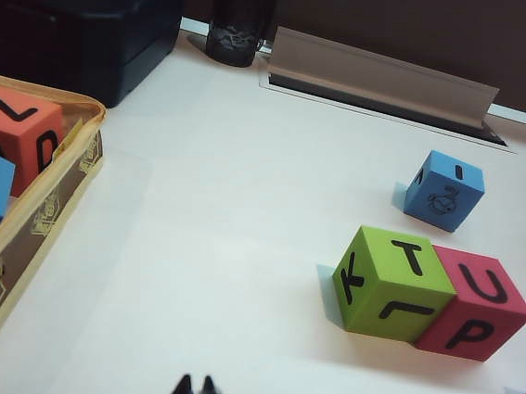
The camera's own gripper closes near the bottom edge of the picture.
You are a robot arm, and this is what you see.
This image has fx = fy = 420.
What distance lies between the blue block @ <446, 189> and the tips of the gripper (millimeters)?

356 mm

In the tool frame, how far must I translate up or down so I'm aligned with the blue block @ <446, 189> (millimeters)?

down: 79 mm

